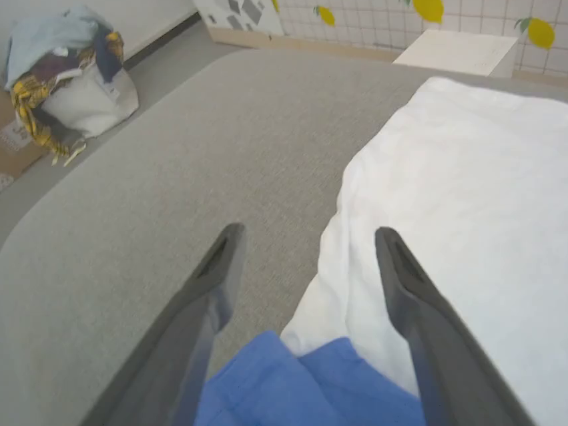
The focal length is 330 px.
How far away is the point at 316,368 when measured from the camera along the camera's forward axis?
0.193 m

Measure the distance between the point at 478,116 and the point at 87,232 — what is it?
15.87 inches

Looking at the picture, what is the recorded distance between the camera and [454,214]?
0.708ft

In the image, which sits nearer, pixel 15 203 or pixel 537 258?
pixel 537 258

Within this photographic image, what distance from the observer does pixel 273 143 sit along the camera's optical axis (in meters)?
0.334

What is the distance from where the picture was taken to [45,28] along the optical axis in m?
1.113

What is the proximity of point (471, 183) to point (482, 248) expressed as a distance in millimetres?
53

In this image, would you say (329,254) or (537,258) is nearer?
(537,258)

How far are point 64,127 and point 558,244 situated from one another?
1.601 metres

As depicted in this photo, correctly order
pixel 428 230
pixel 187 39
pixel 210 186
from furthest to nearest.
pixel 187 39
pixel 210 186
pixel 428 230

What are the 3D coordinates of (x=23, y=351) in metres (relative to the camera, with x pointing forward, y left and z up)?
(0.299, 0.233, -0.124)

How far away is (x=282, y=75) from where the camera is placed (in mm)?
433

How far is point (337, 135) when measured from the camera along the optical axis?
309 mm

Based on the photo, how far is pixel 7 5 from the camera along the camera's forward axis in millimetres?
1212

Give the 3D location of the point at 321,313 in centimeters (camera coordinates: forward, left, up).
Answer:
(21.0, -2.4, -6.4)

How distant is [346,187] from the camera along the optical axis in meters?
0.259

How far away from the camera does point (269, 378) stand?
0.195 m

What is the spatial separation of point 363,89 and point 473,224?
206mm

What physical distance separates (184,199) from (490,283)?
26.7 centimetres

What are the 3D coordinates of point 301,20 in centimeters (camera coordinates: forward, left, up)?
(107.0, -5.8, 64.2)

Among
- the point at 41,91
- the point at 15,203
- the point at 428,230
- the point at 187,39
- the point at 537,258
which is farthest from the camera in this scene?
the point at 187,39

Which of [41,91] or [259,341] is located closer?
[259,341]

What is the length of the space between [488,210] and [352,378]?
137 mm
